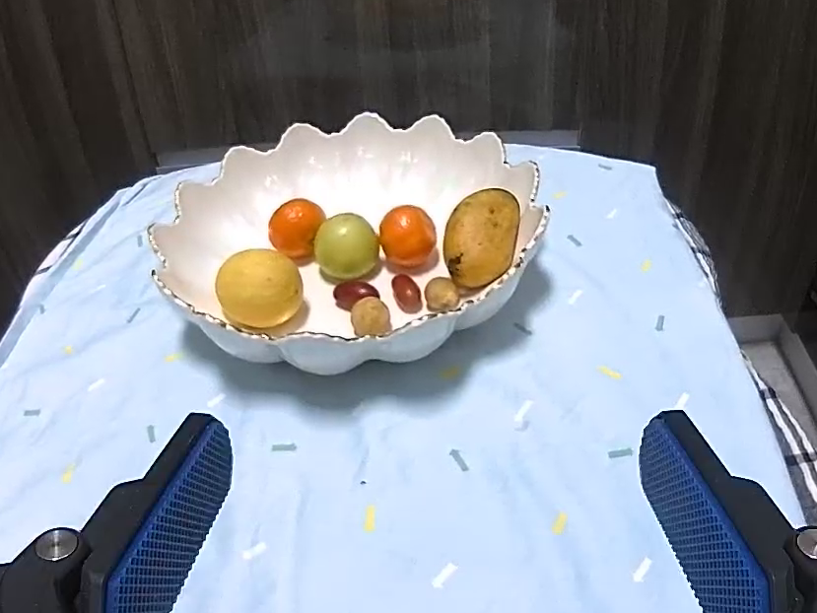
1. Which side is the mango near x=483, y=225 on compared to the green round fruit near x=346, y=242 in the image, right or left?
Right.
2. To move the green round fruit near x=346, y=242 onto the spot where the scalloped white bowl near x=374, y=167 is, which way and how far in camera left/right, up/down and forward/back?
Right by 0.9 centimeters, up by 6.7 centimeters and forward by 10.0 centimeters.
